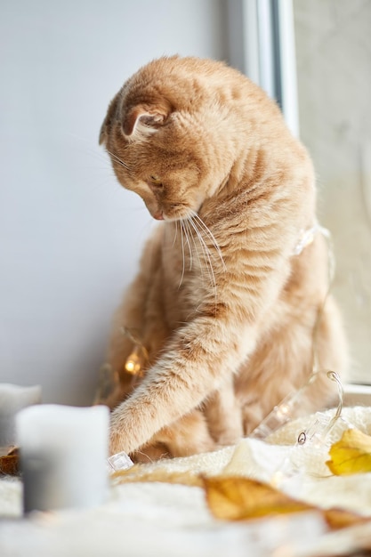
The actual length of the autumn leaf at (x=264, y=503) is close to 10.9 centimeters.
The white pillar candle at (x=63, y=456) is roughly 6.8 centimeters across.
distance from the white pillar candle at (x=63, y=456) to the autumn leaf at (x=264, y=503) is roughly 13.7 centimeters
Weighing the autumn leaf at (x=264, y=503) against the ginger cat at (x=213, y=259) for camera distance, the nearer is the autumn leaf.
